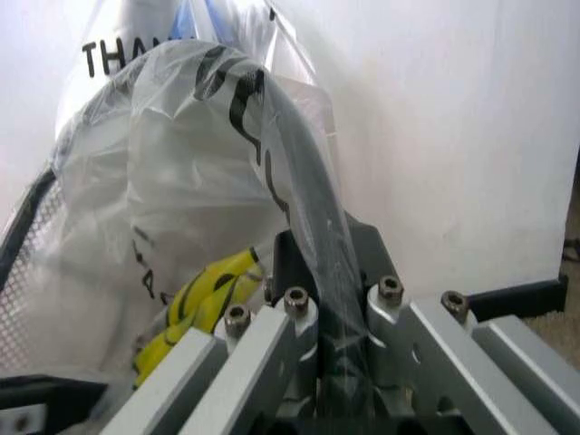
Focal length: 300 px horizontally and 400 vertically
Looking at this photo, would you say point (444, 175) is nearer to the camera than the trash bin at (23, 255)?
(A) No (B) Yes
A
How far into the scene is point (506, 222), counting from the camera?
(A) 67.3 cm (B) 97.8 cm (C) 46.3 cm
C
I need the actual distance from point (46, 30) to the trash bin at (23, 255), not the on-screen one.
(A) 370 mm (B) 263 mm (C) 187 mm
A
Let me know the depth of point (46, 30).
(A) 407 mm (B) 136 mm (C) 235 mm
A
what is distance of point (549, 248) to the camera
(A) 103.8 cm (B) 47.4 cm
B
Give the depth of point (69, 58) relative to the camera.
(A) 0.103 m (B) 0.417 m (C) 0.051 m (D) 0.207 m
B
